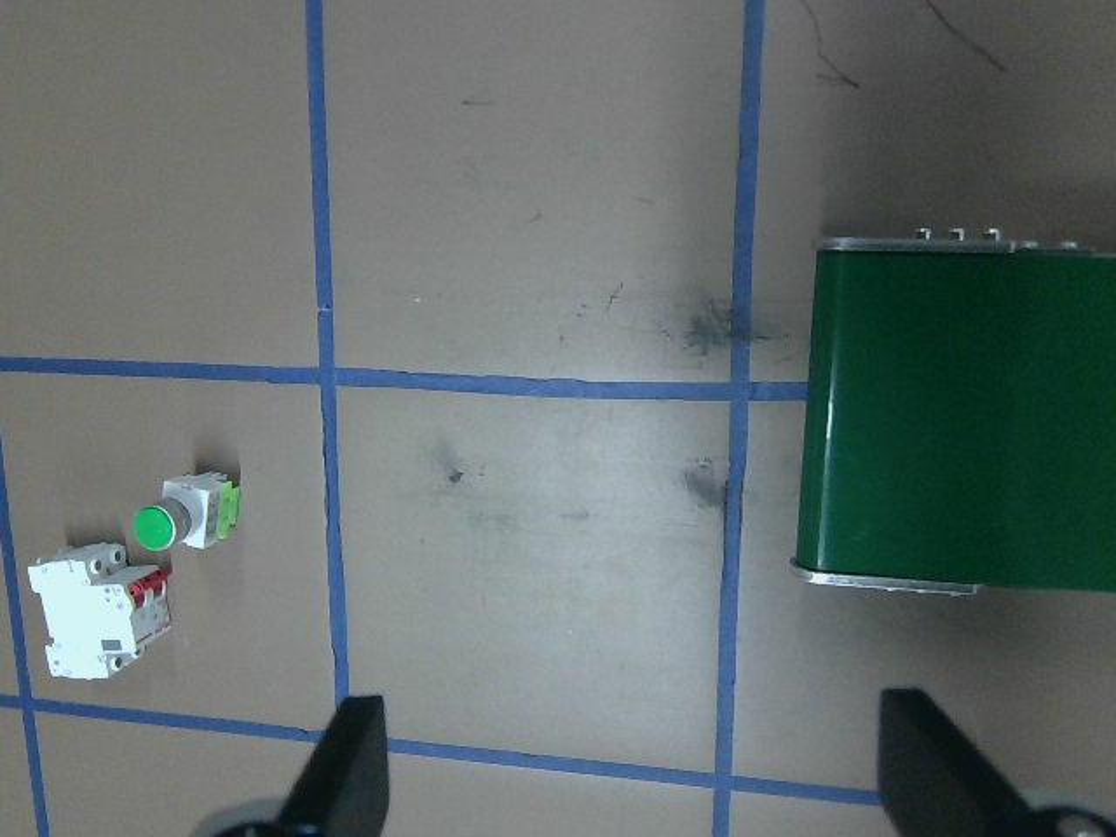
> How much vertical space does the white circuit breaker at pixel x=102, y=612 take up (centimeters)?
It's 3.8 cm tall.
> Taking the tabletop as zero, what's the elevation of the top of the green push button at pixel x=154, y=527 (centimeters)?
Its top is 6.2 cm up.
